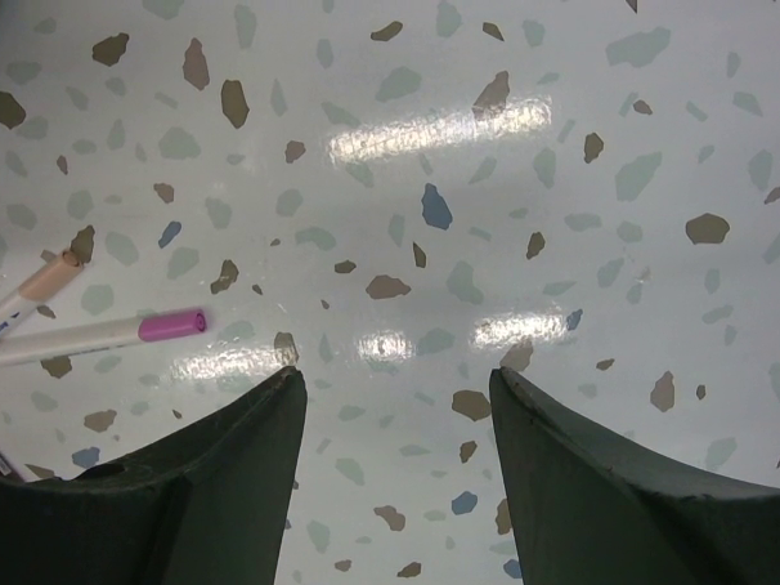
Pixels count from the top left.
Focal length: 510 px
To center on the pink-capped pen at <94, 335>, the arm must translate left.
